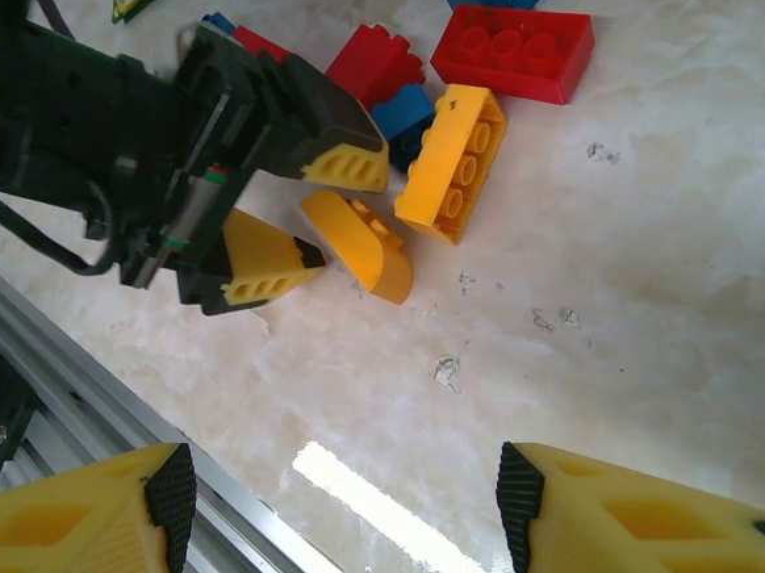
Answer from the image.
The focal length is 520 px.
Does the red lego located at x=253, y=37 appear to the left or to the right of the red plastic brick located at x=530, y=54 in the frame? left
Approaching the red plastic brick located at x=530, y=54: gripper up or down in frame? up
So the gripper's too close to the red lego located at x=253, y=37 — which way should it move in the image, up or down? down
